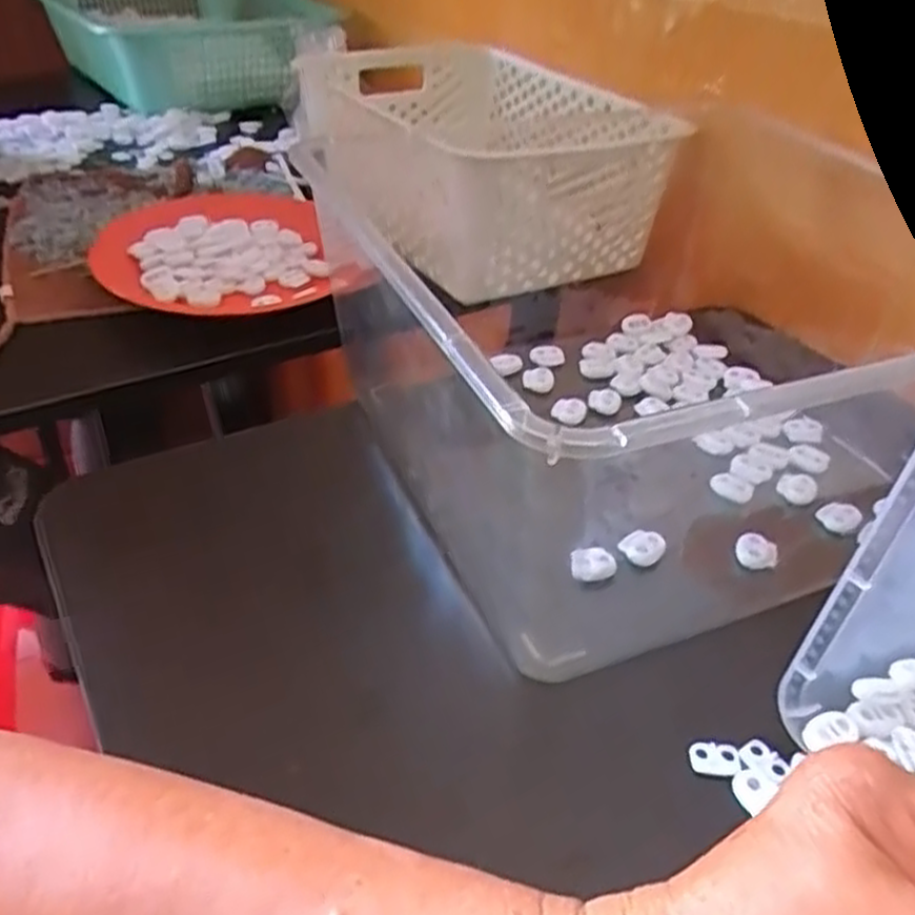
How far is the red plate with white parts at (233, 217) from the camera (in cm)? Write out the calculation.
Edge pixels: (88, 253), (324, 253)
Actual size ≈ 18.1 cm
Size in pixels = 324 − 88 = 236 px
Focal length ≈ 830 px
Depth = focal length × actual size ÷ size in pixels = 830 × 18.1 ÷ 236 = 63.7 cm
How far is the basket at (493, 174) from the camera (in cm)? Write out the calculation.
Edge pixels: (294, 67), (660, 204)
Actual size ≈ 33.7 cm
Size in pixels = √((660 − 294)² + (204 − 67)²) = 391 px
Depth = focal length × actual size ÷ size in pixels = 830 × 33.7 ÷ 391 = 71.5 cm
